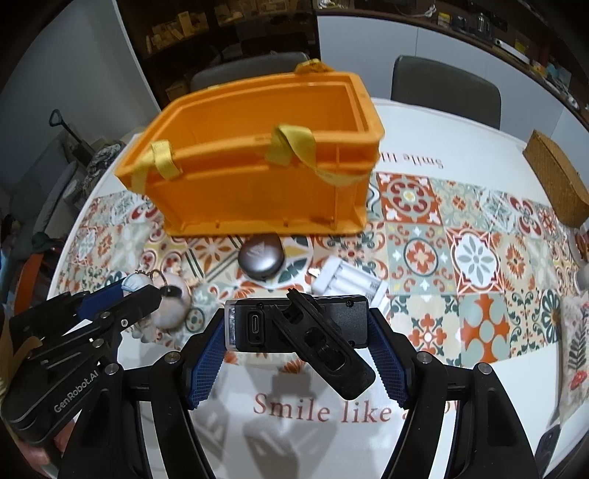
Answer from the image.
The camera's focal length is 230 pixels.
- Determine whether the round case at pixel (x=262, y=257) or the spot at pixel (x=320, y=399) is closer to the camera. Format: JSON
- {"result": "spot at pixel (x=320, y=399)"}
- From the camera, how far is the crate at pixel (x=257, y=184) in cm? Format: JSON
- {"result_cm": 21.7}
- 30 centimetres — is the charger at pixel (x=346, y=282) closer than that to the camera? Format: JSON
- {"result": true}
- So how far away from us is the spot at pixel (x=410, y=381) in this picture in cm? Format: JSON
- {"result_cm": 6.5}
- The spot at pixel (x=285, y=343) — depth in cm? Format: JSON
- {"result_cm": 9.9}
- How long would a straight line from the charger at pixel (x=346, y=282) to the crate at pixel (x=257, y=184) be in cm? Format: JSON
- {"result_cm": 14.1}
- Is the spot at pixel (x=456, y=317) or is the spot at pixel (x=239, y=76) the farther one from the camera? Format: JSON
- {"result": "spot at pixel (x=239, y=76)"}
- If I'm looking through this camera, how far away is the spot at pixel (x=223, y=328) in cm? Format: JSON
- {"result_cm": 10.1}
